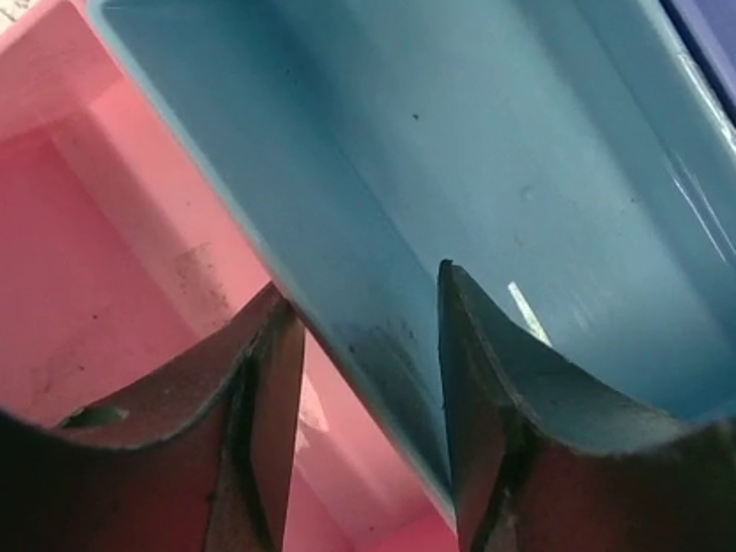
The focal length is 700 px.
Query: how far in front of the tool tip is the pink bin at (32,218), along the approach
Answer in a sentence.
Result: The fingertips would draw even with the pink bin after a forward move of 3.0 cm.
Query: The gripper needs to line up with the pink bin; what side-to-side move does that take? Answer in a sentence.
Result: The sideways correction needed to align the end effector with the pink bin is 8.8 cm to the left.
